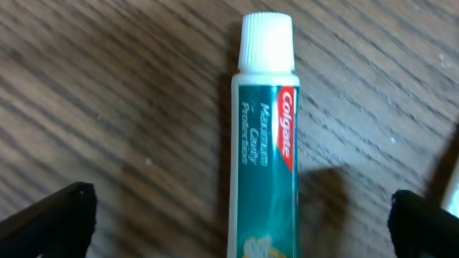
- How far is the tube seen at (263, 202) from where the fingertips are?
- 0.8 cm.
